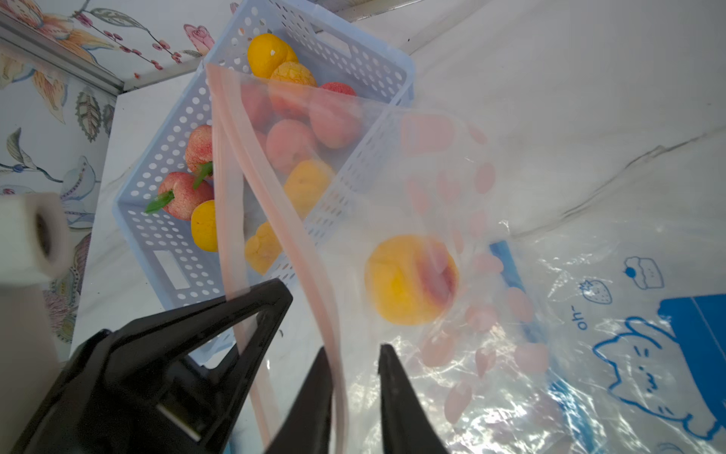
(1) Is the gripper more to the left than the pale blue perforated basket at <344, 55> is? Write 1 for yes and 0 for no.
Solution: 0
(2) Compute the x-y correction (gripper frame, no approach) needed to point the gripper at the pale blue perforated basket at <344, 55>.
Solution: Move the gripper 0.014 meters to the left and 0.112 meters up.
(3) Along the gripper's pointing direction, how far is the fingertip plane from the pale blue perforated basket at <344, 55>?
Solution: Close to 0.267 meters.
